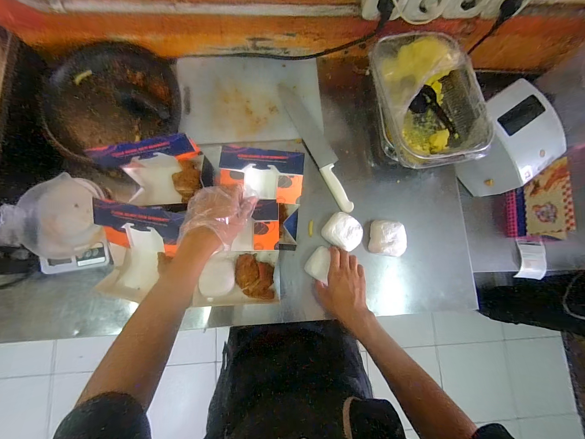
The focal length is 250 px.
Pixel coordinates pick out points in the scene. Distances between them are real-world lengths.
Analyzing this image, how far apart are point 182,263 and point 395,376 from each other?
37.3 cm

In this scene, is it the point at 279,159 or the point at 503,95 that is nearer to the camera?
the point at 279,159

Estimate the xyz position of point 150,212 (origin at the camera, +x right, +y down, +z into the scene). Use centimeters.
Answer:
(-27.2, -1.4, 47.8)

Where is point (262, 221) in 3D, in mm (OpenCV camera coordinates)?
(-63, 3, 524)

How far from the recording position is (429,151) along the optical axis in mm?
528

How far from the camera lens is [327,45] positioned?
0.616m

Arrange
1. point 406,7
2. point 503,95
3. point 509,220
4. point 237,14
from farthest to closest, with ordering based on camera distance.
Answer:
point 509,220 > point 503,95 > point 237,14 > point 406,7

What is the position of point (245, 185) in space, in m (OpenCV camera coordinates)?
(-0.099, -0.071, 0.525)

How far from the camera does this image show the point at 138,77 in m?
0.572

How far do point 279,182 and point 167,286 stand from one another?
28.7 cm

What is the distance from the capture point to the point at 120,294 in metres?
0.536

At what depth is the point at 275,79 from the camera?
62.1 cm

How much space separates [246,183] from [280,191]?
7.5 centimetres

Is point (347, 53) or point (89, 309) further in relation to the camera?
point (347, 53)

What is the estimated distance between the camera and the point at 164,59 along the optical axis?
0.606 metres

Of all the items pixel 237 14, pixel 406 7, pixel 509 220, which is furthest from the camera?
pixel 509 220

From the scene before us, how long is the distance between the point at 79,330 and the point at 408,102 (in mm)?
832

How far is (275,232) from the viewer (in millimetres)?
526

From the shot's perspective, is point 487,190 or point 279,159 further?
point 487,190

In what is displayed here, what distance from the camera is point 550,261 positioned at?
60.3cm

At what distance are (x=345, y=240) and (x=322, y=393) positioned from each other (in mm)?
287

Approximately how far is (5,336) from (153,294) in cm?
47.4

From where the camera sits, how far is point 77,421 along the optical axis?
9.26 inches
